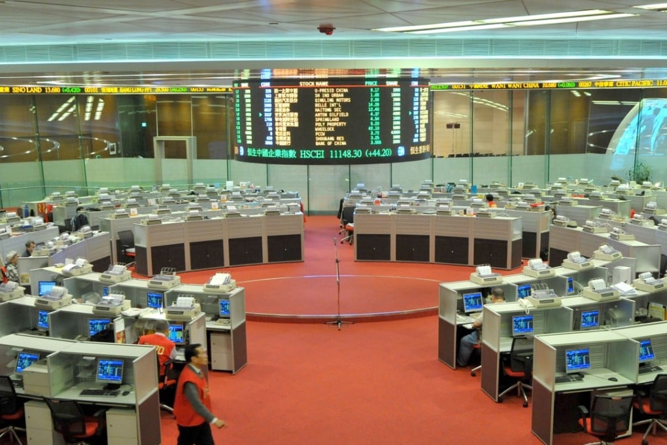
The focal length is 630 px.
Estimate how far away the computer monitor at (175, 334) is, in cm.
805.5
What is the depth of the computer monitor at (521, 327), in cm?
793.8
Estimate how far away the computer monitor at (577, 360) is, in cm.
675.4
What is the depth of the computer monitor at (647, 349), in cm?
686.7
